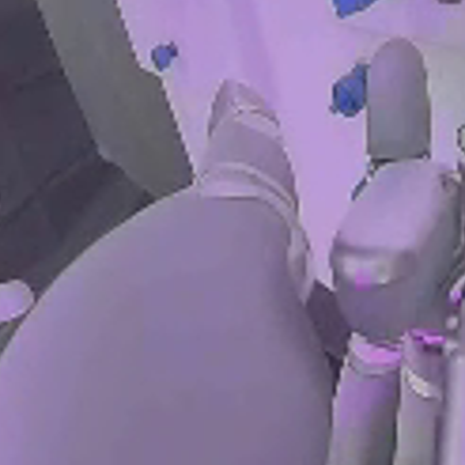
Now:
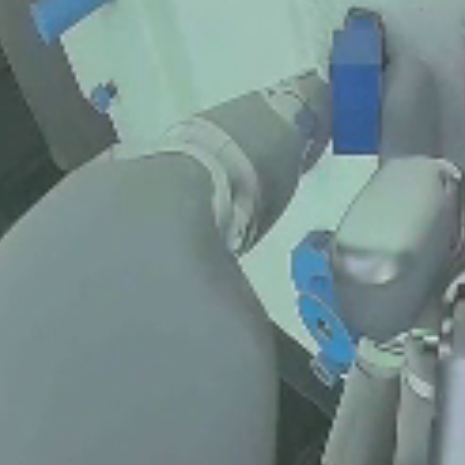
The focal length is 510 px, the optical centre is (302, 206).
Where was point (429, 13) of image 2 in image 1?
out of view
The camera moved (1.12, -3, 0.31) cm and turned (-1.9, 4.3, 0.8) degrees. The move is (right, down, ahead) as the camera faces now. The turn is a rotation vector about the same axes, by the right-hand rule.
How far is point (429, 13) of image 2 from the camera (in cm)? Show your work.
In image 1: out of view, so can't triangulate
Depth ≈ 11.3 cm
